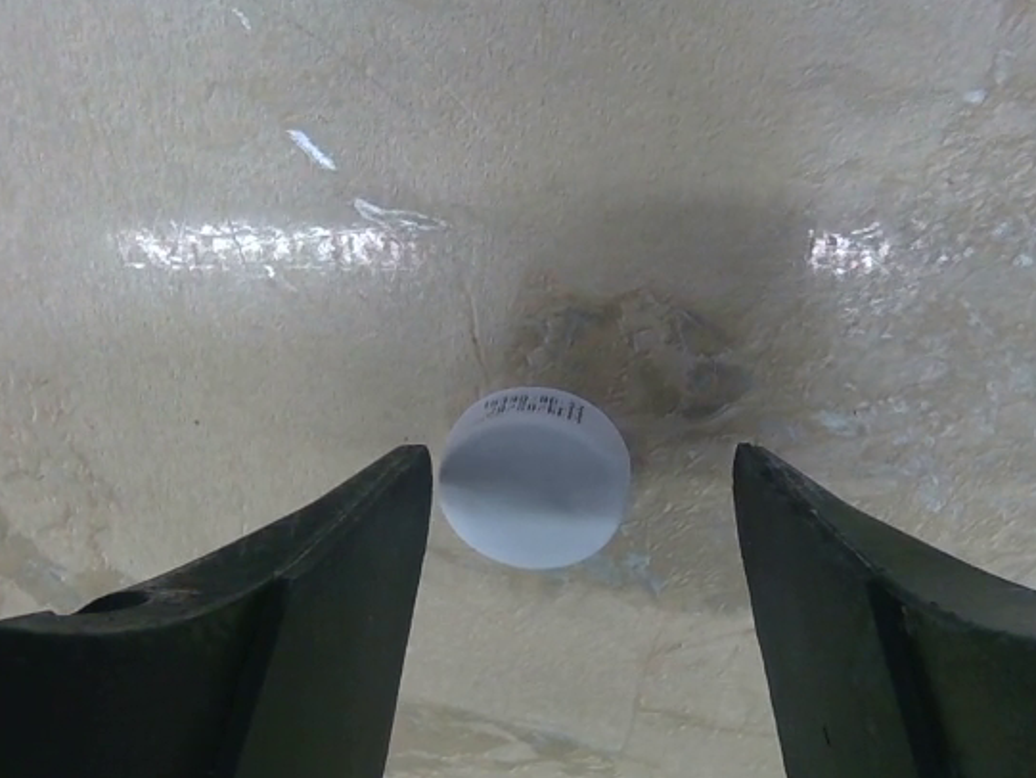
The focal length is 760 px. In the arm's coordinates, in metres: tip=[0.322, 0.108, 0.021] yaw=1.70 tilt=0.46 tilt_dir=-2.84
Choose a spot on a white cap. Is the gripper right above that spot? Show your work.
White cap: pixel (533, 478)
Going straight down, the gripper lands at: (580, 462)
Offset right in the image ~ -0.010 m
Offset up in the image ~ -0.004 m
Image right, in the arm's axes = (cos(yaw), sin(yaw)) = (cos(1.70), sin(1.70)) = (-0.129, 0.992)
Image up, in the arm's axes = (-sin(yaw), cos(yaw)) = (-0.992, -0.129)
Move = offset right * image right + offset up * image up = -0.010 * (-0.129, 0.992) + (-0.004) * (-0.992, -0.129) = (0.005, -0.009) m
New position = tip + move = (0.322, 0.108) + (0.005, -0.009) = (0.327, 0.099) m
Length of the move = sqrt(0.005**2 + (-0.009)**2) = 0.010 m
Lined up (within 0.02 m)? 0.010 < 0.02, so yes
